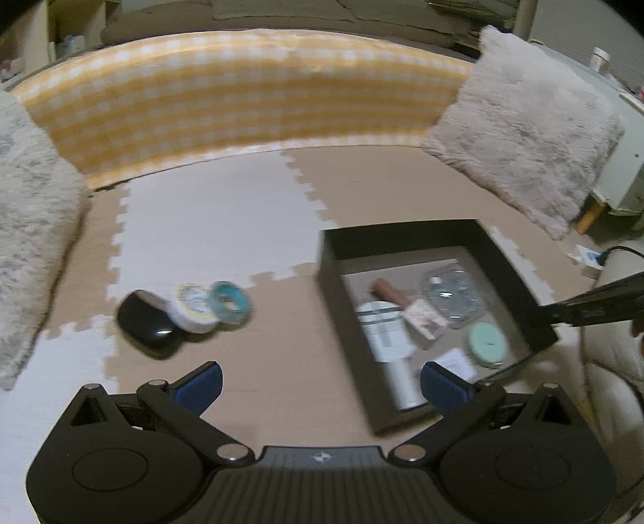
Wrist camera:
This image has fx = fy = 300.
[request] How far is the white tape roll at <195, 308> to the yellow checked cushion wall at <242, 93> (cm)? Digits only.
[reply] 35.2
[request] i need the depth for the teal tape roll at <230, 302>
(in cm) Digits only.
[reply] 27.8
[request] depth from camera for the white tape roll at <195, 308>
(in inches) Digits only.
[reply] 9.9
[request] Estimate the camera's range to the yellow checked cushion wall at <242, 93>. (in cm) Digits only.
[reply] 38.2
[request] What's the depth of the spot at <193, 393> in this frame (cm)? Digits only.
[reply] 10.6
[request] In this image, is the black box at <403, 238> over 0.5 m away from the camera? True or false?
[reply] false
